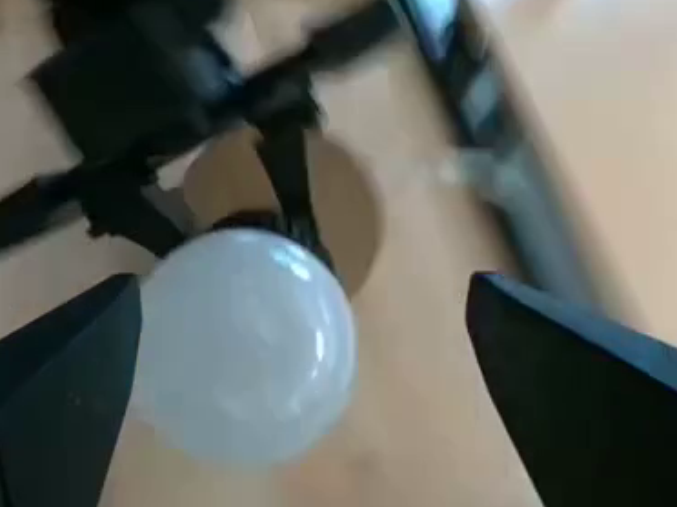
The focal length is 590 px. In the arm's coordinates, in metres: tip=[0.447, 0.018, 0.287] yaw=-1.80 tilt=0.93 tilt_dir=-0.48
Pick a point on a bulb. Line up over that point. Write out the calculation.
Bulb: at (242, 344)
Going straight down, the gripper lands at: (230, 362)
Offset right in the image: about 0.004 m
Offset up in the image: about 0.005 m
Image right, in the arm's axes = (cos(yaw), sin(yaw)) = (cos(-1.80), sin(-1.80)) = (-0.227, -0.974)
Image up, in the arm's axes = (-sin(yaw), cos(yaw)) = (0.974, -0.227)
Move = offset right * image right + offset up * image up = 0.004 * (-0.227, -0.974) + 0.005 * (0.974, -0.227) = (0.004, -0.005) m
Target = tip + move = (0.447, 0.018) + (0.004, -0.005) = (0.451, 0.013) m
Length of the move = sqrt(0.004^2 + (-0.005)^2) = 0.006 m
Lined up before the move (within 0.02 m)? 0.006 < 0.02, so yes
